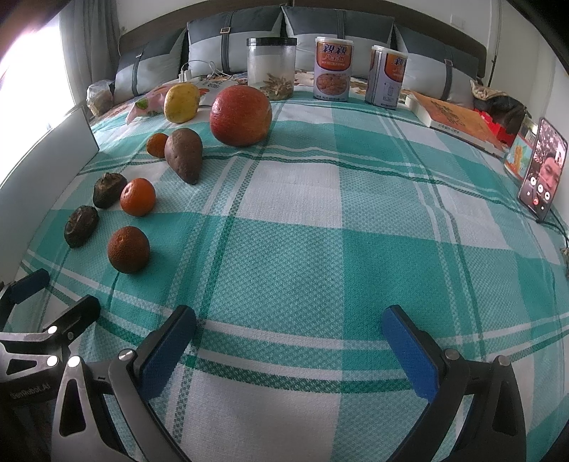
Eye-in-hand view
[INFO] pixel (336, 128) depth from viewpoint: 24 centimeters.
